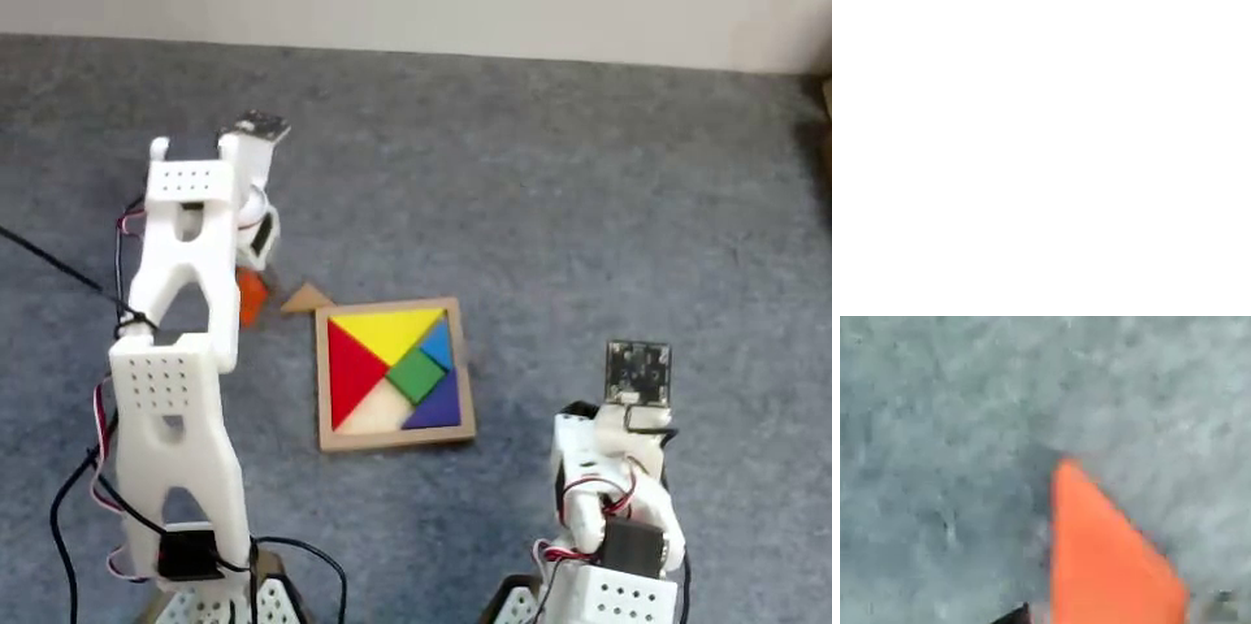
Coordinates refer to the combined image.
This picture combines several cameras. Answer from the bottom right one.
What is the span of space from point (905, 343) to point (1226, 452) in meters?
0.058

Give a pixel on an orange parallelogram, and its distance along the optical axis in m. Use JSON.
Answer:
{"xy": [1108, 620], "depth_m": 0.125}

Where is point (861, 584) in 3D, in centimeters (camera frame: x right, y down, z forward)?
(-3.6, 2.2, 13.2)

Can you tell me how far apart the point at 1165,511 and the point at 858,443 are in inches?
2.22

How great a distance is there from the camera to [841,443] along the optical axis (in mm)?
121

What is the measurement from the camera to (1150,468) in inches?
4.74

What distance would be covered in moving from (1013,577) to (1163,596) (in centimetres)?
2.9

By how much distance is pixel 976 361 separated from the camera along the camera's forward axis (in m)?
0.115

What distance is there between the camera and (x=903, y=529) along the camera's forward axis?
0.127 m

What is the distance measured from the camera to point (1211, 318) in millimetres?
111

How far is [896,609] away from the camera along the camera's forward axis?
0.438 ft

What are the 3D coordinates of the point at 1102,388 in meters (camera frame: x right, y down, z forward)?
(0.010, -0.014, 0.116)

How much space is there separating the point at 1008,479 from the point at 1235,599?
0.050 metres

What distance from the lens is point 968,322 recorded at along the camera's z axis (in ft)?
0.369

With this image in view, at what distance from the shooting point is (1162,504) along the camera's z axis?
12.3 centimetres
